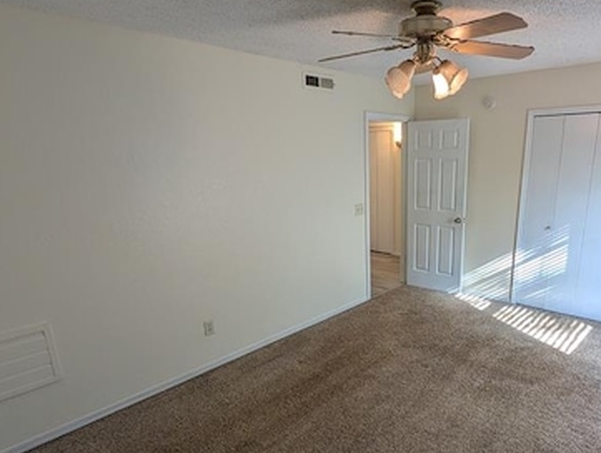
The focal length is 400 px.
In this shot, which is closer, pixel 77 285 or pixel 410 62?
pixel 410 62

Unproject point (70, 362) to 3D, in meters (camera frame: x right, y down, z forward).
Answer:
(-1.30, 0.83, 2.60)

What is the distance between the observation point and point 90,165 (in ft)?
8.53

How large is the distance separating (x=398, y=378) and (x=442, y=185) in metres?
2.35

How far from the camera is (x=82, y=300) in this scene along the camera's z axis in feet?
8.59

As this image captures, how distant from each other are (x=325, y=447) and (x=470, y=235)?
293cm

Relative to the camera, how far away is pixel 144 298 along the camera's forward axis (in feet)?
9.36

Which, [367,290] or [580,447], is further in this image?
[367,290]

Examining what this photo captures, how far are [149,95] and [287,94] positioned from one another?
1.08m

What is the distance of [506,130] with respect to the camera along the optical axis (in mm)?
3764

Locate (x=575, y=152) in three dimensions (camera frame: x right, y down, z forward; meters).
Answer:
(2.48, -0.67, 3.30)

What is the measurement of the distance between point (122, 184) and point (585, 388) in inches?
129

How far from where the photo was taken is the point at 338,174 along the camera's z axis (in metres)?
3.89

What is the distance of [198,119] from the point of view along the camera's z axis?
9.81 feet

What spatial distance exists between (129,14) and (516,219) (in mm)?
3484

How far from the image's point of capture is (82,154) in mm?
2570

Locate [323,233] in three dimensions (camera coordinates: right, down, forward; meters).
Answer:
(0.27, 0.09, 3.86)

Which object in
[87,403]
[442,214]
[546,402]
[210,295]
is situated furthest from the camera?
[442,214]

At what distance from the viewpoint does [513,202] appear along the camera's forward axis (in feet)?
12.4

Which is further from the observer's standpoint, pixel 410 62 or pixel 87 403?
pixel 87 403

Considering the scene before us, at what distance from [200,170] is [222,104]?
50 cm

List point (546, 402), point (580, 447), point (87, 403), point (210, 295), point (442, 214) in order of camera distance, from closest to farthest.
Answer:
point (580, 447) → point (546, 402) → point (87, 403) → point (210, 295) → point (442, 214)

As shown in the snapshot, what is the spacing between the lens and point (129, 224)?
9.05 ft
